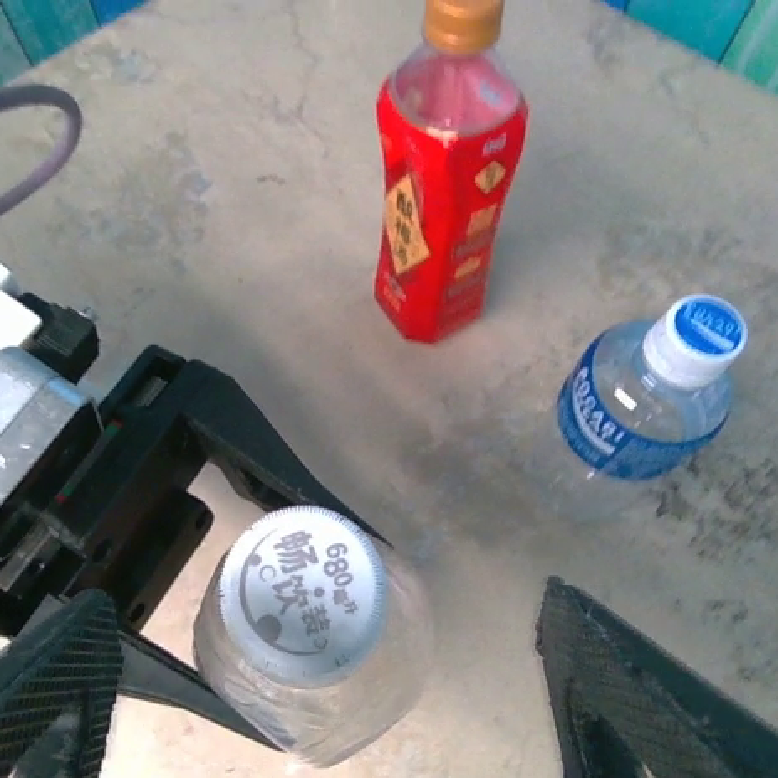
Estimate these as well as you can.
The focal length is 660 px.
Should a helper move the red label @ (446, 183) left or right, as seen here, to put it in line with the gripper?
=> left
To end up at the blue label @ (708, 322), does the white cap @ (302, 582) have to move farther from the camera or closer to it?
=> farther
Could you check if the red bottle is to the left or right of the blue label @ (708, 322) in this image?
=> left
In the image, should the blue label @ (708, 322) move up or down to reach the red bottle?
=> up
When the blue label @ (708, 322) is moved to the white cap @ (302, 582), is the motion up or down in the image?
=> down
